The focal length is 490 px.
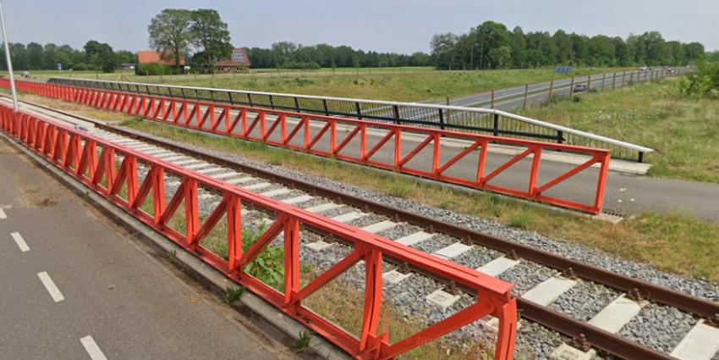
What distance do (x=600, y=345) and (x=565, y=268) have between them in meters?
1.87

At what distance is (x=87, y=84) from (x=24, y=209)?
1498 inches

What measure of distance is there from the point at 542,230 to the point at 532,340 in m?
3.67

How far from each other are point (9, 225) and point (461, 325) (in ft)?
27.1

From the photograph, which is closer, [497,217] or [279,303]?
[279,303]

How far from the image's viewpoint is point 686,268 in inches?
258

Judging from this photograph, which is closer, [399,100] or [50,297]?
[50,297]

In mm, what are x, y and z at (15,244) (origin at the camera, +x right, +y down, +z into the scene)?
(-5243, 980, 7430)

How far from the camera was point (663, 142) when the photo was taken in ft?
53.1

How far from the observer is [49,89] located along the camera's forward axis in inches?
1511

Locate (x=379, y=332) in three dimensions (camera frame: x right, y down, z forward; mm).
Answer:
(199, 1521, 4867)

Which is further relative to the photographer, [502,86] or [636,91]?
[502,86]

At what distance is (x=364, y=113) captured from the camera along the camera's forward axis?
23.3m

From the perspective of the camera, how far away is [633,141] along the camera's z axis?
1648cm

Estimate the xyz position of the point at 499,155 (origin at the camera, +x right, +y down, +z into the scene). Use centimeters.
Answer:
(415, -73, 1445)

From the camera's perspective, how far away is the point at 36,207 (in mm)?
9398

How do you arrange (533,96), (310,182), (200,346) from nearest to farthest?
(200,346) → (310,182) → (533,96)

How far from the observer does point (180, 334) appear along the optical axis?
16.0ft

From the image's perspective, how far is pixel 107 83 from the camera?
39.0 metres

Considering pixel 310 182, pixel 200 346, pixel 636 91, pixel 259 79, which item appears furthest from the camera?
pixel 259 79

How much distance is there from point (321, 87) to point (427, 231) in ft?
154

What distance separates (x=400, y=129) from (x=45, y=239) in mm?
7718

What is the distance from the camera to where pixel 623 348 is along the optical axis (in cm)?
452
